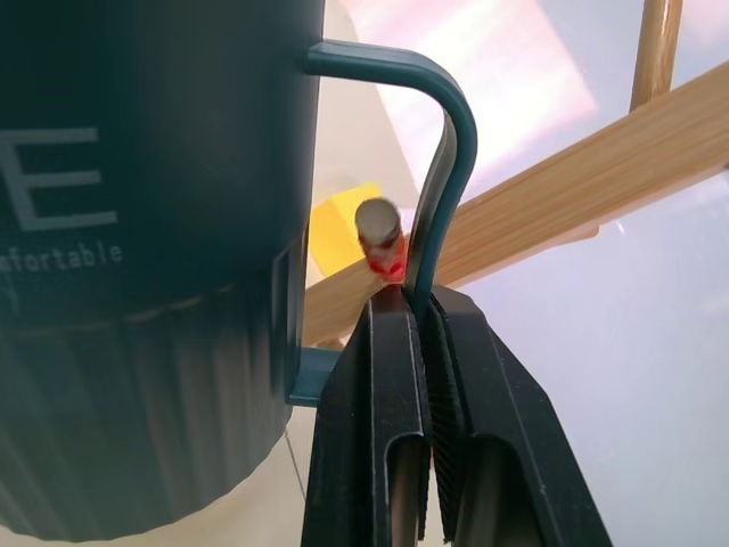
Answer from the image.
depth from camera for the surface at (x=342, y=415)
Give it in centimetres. 6.3
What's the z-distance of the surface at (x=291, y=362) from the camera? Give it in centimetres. 10.2
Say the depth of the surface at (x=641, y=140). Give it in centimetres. 12.9
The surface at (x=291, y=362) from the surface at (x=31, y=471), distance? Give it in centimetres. 5.1
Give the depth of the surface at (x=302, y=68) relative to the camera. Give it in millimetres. 67
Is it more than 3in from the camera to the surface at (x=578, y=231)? Yes
